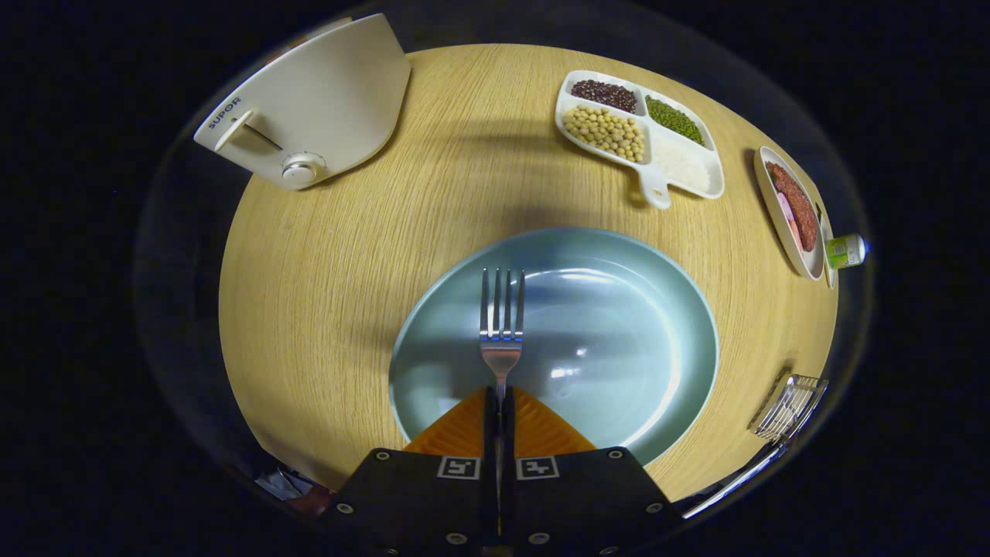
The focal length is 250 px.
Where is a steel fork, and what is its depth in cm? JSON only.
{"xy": [500, 341], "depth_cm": 13.8}
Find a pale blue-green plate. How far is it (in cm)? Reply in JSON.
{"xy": [616, 366], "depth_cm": 14.4}
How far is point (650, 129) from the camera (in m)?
0.14
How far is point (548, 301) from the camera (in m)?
0.15
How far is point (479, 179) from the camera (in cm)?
16.2
